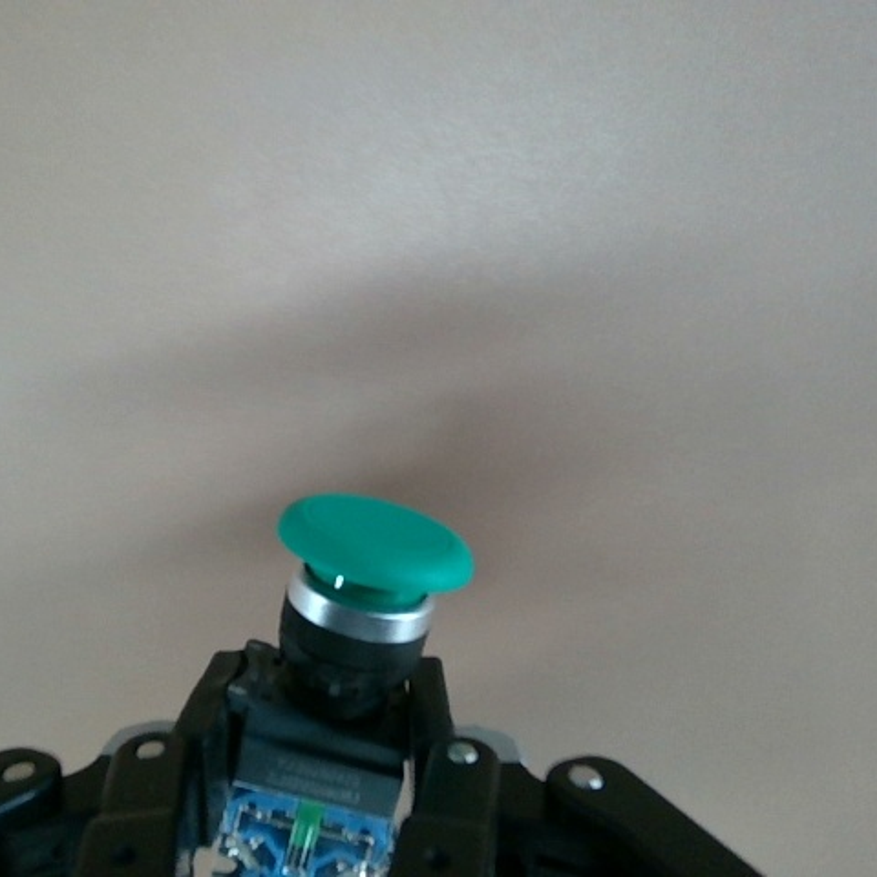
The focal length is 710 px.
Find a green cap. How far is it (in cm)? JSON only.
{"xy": [375, 552], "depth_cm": 13.3}
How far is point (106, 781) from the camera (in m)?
0.110
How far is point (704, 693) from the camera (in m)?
0.328
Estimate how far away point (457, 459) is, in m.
0.305
